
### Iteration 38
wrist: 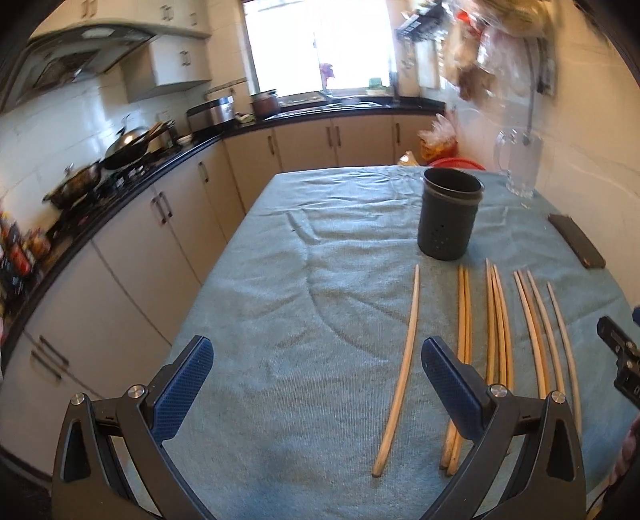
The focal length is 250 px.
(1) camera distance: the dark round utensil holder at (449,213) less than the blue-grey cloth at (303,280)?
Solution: Yes

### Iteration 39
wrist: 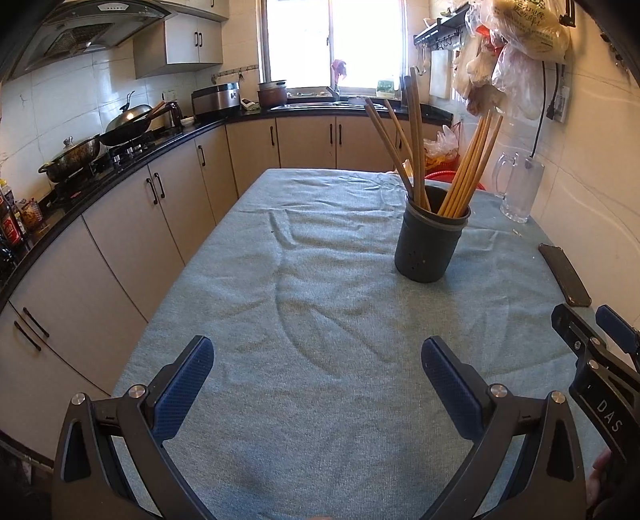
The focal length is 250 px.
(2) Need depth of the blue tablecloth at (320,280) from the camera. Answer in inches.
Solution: About 11.9 inches
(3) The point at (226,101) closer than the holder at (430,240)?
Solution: No
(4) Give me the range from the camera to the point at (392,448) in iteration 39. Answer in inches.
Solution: About 6.1 inches
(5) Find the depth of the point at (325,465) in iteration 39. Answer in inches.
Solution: About 5.8 inches
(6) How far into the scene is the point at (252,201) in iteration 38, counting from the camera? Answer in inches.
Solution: About 66.8 inches
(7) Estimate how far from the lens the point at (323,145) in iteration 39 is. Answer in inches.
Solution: About 54.4 inches
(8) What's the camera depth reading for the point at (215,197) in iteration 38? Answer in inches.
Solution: About 53.3 inches
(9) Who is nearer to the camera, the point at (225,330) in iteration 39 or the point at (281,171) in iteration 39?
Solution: The point at (225,330) in iteration 39
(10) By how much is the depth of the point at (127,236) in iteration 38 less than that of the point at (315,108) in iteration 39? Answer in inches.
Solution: 21.5 inches
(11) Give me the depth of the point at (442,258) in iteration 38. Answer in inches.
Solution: About 11.5 inches
